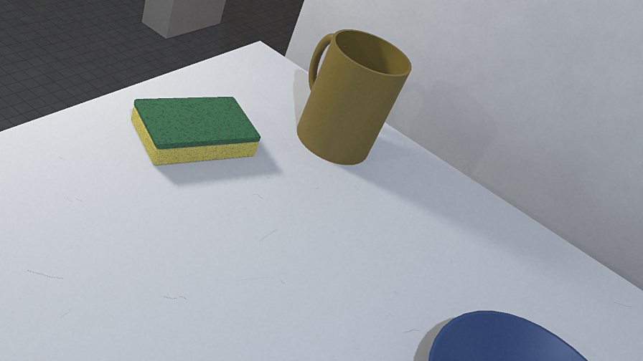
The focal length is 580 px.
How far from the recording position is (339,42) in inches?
23.62

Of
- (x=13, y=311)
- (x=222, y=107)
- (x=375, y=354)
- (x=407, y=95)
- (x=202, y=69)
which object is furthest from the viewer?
(x=407, y=95)

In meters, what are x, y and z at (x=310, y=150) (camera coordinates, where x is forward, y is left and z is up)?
(0.615, 0.012, 0.033)

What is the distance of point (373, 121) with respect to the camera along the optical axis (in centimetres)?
58.7

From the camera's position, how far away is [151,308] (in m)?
0.406

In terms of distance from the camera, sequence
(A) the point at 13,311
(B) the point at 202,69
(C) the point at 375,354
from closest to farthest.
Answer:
(A) the point at 13,311, (C) the point at 375,354, (B) the point at 202,69

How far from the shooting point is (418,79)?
0.789 metres

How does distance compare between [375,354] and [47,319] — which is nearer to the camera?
[47,319]

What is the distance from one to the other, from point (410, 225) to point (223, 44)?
2.042 m

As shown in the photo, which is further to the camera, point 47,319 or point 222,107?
point 222,107

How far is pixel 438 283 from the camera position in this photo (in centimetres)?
52.9

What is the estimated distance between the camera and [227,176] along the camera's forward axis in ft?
1.768

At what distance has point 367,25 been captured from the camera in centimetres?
79.6

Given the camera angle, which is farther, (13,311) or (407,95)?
(407,95)

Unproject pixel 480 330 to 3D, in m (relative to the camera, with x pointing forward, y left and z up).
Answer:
(0.476, -0.132, -0.125)

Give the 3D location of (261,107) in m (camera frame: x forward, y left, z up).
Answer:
(0.646, 0.067, 0.082)

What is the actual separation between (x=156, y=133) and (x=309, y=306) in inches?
8.05

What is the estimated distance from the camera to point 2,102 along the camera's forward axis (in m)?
1.722

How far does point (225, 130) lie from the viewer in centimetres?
54.9

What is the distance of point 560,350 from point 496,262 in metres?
0.116

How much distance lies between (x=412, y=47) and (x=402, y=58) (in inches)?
7.31

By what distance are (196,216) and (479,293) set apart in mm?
269

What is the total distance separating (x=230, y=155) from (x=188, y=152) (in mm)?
45
